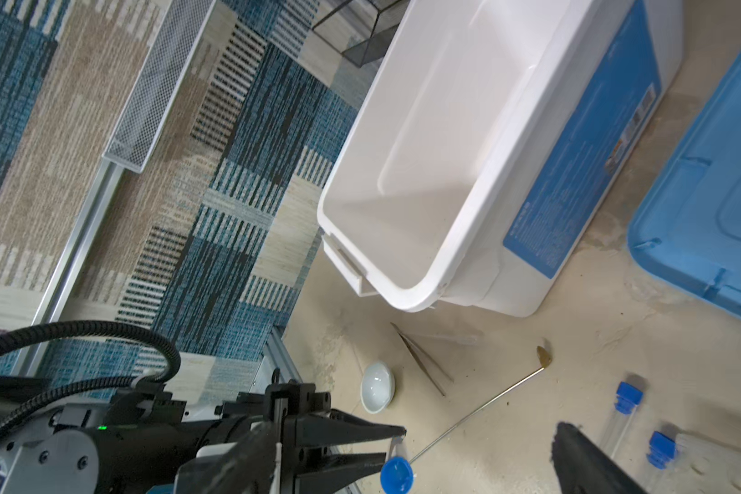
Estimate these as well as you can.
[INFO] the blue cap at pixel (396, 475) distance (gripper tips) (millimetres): 76
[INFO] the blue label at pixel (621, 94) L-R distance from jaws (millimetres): right 163
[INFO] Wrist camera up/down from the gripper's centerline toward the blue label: up
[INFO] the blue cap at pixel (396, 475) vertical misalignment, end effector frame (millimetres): down 68
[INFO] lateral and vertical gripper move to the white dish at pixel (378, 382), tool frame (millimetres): left 48 and down 248
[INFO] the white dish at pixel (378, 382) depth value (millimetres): 443
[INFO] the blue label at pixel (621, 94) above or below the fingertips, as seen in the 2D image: above
